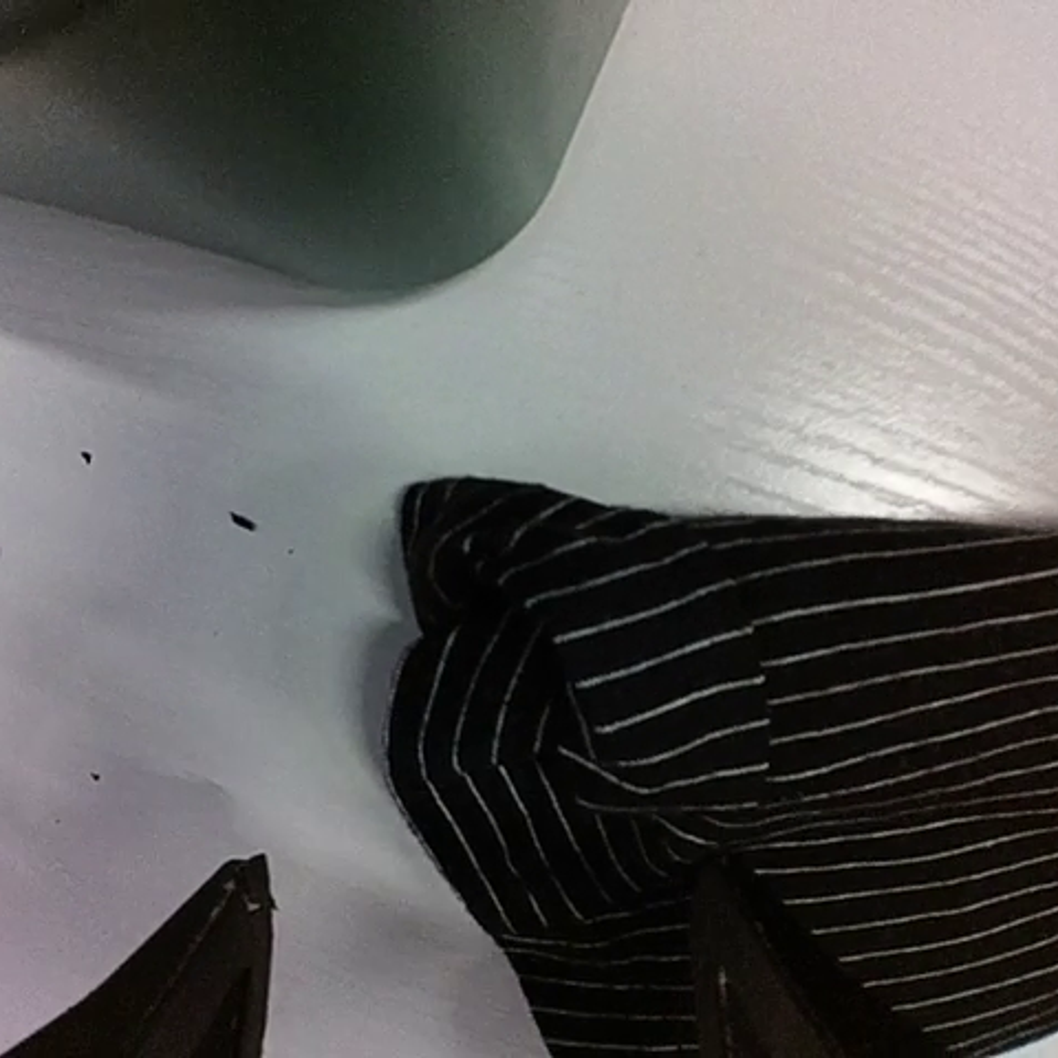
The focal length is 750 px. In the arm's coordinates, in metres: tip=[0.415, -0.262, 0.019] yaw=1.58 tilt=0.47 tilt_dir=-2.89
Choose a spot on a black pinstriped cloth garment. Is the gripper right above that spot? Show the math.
Black pinstriped cloth garment: at (937, 728)
Going straight down, the gripper lands at: (488, 880)
Gap right in the image ≈ 0.067 m
Gap up in the image ≈ 0.021 m
Image right, in the arm's axes = (cos(yaw), sin(yaw)) = (cos(1.58), sin(1.58)) = (-0.009, 1.000)
Image up, in the arm's axes = (-sin(yaw), cos(yaw)) = (-1.000, -0.009)
Move = gap right × image right + gap up × image up = 0.067 × (-0.009, 1.000) + 0.021 × (-1.000, -0.009) = (-0.022, 0.067) m
New position = tip + move = (0.415, -0.262) + (-0.022, 0.067) = (0.393, -0.195) m
Length of the move = √((-0.022)² + 0.067²) = 0.071 m
Lined up (within 0.02 m)? 0.071 ≥ 0.02, so no
